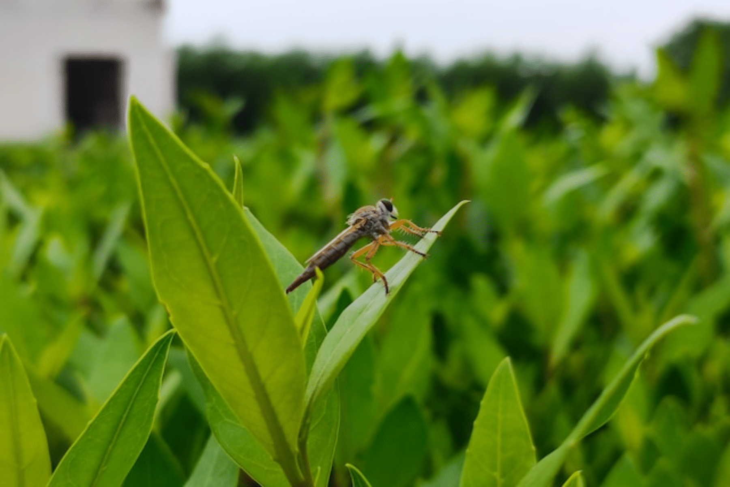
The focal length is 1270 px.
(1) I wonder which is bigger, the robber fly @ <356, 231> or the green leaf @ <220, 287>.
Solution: green leaf
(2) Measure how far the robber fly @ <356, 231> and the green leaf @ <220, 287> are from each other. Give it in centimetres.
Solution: 4.3
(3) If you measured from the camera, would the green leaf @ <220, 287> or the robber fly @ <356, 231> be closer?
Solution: green leaf
